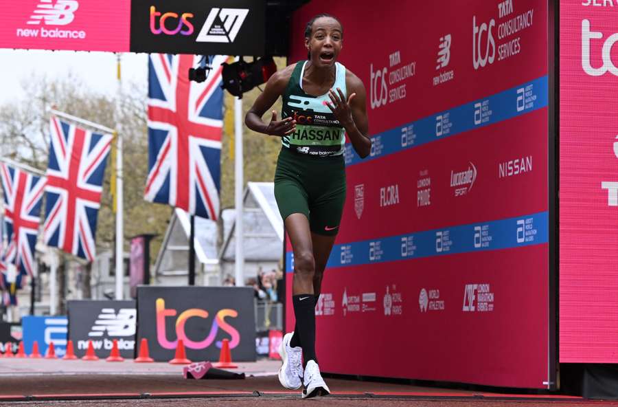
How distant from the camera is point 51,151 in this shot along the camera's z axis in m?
33.8

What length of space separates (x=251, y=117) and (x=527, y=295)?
10.1 ft

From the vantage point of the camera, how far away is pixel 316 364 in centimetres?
708

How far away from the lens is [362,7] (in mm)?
13875

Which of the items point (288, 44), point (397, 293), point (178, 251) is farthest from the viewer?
point (178, 251)

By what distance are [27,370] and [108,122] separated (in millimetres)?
36950

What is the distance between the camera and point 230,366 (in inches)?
763

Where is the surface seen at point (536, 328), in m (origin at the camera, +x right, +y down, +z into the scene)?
(1.76, 0.96, 9.65)

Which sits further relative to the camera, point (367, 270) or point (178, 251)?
point (178, 251)

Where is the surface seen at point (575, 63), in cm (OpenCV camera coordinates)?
(204, -107, 961)

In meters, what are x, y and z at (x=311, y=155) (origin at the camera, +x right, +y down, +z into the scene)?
(0.01, -0.30, 7.73)

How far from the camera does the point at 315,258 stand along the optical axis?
8.10 m

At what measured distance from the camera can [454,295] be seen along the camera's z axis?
1127cm

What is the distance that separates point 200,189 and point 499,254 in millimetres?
13694

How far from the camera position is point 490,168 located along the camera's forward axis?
10.6 metres

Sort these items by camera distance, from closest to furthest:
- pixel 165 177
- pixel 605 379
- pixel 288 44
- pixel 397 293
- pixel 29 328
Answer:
pixel 605 379 < pixel 397 293 < pixel 288 44 < pixel 165 177 < pixel 29 328

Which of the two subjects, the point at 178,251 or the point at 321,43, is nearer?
the point at 321,43

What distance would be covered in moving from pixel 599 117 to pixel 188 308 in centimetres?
1232

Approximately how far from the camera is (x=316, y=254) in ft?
26.4

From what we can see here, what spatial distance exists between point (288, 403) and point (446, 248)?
3887mm

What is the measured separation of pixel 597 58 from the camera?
9664mm

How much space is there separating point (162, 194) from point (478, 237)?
13.9 meters
